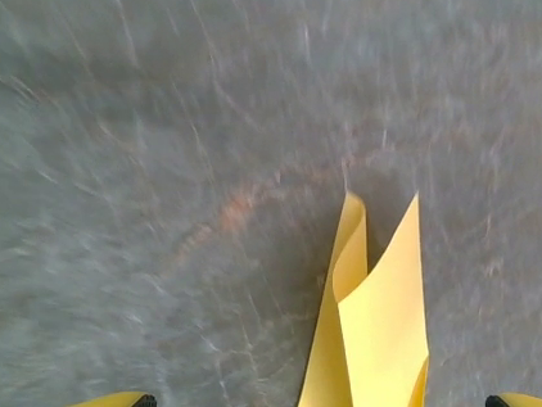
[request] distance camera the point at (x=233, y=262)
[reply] around 183mm
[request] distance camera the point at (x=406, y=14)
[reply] around 261mm
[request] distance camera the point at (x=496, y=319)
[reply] around 313mm
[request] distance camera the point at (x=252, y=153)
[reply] around 191mm
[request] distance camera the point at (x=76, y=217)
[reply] around 149mm
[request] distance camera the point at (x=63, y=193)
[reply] around 147mm
